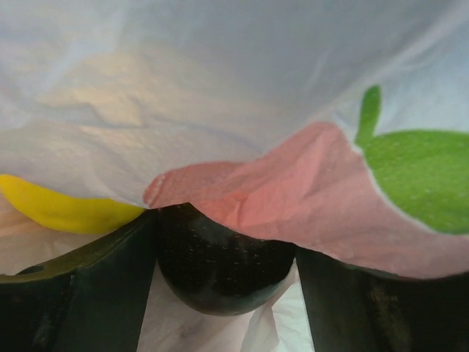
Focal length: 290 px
- If you want to line up with the yellow fruit at (x=65, y=210), is it a left or a right move?
= left
- How far off is the dark speckled fruit at (x=220, y=274) from the hand's fingertips in inches? Just the number.
= 1.6
